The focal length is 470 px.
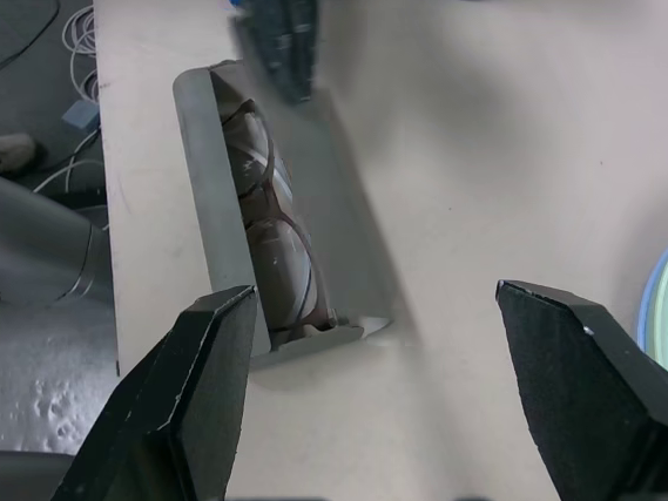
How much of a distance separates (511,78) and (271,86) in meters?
0.147

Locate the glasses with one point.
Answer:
[274,246]

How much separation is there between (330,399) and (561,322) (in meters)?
0.131

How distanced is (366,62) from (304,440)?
0.667ft

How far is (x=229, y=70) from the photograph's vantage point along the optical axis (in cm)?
21.5

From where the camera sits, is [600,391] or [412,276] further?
[412,276]

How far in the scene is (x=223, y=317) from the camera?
3.12 inches

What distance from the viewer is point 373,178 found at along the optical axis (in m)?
0.233

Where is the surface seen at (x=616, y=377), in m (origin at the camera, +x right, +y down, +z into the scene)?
(0.040, 0.018, 0.065)

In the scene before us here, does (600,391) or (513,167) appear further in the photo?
(513,167)

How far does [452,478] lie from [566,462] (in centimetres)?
12.3

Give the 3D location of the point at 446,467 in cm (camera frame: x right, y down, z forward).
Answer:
(4.6, 8.8, 18.8)

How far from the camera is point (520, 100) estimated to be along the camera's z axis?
0.265m

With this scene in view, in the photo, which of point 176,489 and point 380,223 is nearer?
point 176,489

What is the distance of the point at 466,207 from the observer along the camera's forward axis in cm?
23.3

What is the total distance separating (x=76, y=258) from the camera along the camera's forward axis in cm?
41.4

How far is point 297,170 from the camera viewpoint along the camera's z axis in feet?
0.699

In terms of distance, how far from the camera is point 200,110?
203 millimetres
